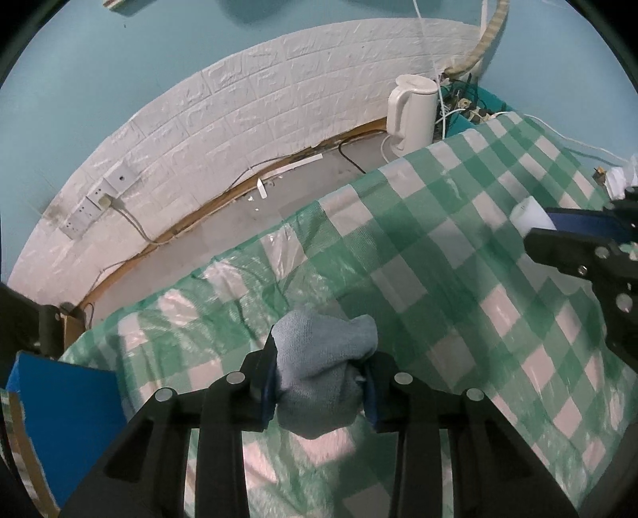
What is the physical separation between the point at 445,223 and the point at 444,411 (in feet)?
0.52

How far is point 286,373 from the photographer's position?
0.08 meters

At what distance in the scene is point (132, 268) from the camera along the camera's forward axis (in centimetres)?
71.2

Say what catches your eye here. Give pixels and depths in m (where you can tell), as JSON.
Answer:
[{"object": "blue box", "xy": [60, 414]}, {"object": "white kettle", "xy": [413, 112], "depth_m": 0.518}, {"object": "rolled grey-blue sock", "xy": [323, 375], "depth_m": 0.083}, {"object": "green checked tablecloth", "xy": [459, 255], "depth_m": 0.172}]

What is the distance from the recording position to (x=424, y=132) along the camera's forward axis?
0.58m

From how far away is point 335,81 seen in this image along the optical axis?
0.54 meters

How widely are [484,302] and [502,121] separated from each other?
24.5 cm

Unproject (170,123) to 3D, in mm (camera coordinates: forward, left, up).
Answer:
(442, 360, 357)

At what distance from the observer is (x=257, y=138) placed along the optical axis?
60.9 cm

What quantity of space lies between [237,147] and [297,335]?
0.66 meters

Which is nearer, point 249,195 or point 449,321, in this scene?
point 449,321

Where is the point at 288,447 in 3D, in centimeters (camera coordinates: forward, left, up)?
(13.3, 1.9, -12.1)

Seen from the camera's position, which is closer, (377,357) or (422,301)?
(377,357)

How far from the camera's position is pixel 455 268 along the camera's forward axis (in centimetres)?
16.9

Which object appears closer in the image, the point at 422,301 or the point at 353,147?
the point at 422,301

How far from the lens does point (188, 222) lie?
712 millimetres

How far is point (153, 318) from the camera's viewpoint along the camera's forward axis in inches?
6.57

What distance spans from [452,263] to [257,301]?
151mm
